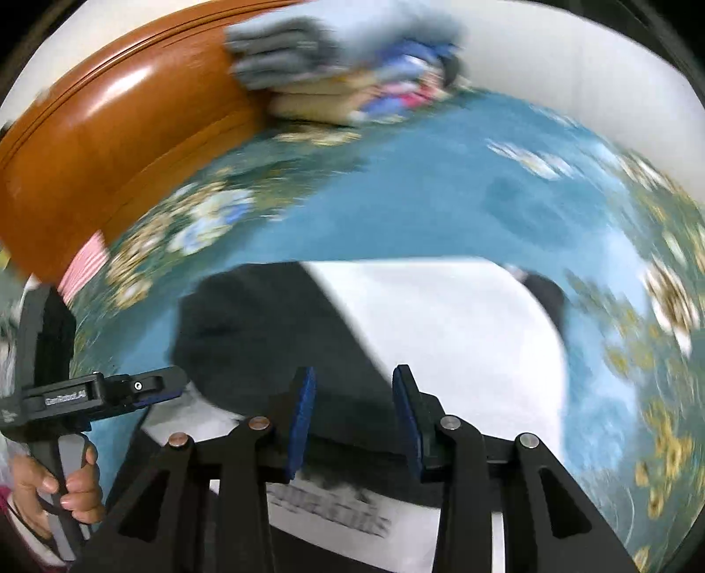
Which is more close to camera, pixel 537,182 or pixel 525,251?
Pixel 525,251
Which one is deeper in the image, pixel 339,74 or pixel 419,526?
Pixel 339,74
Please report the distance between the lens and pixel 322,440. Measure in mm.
192 mm
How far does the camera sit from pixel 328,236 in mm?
364 mm
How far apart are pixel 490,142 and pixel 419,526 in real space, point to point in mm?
680 mm
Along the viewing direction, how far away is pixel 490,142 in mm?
478 mm
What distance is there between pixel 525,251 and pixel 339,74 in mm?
565 mm
